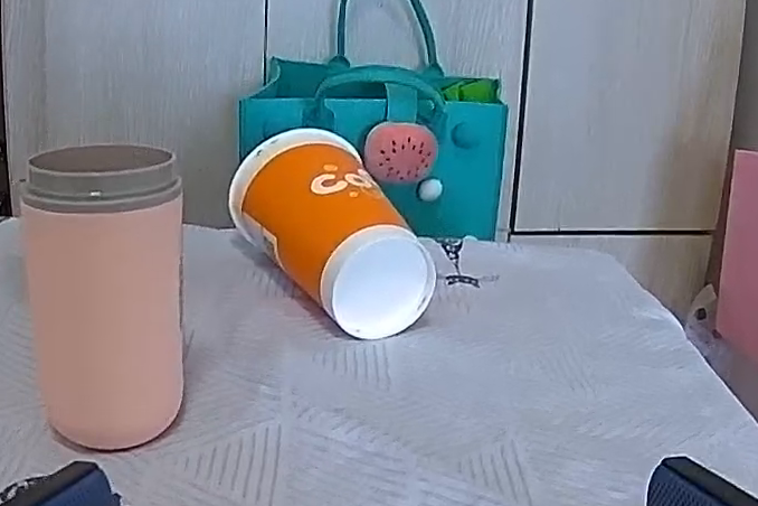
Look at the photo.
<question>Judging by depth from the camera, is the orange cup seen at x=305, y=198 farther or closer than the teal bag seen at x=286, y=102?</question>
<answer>Closer.</answer>
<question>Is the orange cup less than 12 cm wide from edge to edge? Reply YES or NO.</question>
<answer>YES.</answer>
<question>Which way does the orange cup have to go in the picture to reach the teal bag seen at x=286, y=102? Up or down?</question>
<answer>Up.</answer>
